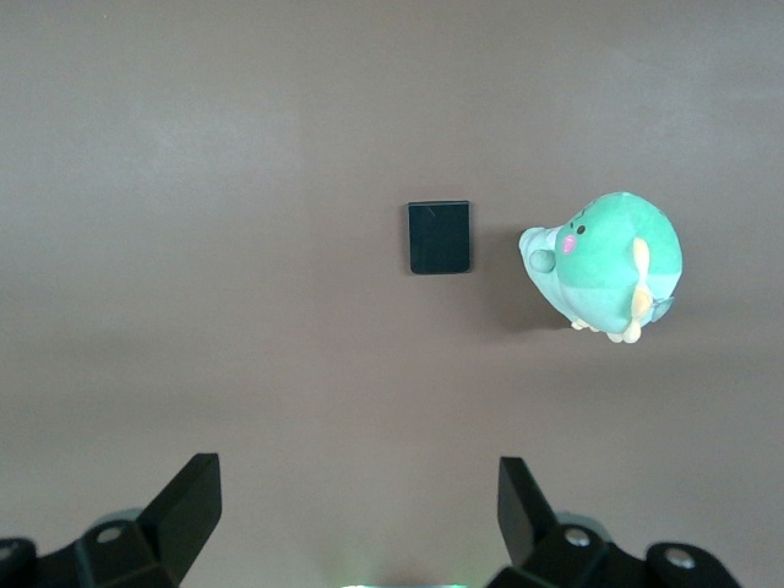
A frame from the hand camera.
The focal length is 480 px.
What's the approach-axis offset to the phone located at (439, 238) from the fingertips, in mm? Number only.
413
What's the approach-axis offset to the plush located at (606, 263) from the fingertips, in mm? Number only.
239
Is the plush located at (606, 263) to your left, gripper-wise? (Y/N)
N
Checking alignment with the phone located at (439, 238): does the arm go left or right?
right
